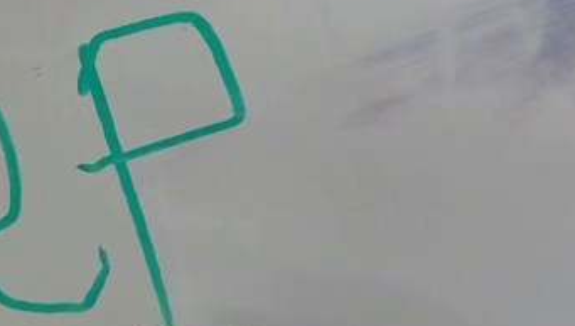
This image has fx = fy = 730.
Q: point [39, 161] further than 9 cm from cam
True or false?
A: True
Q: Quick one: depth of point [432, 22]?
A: 16.4 cm
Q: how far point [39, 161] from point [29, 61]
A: 2.1 cm
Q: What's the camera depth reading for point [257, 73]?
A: 15.9 cm
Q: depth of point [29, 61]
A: 15.0 cm
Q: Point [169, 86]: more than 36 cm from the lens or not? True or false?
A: False
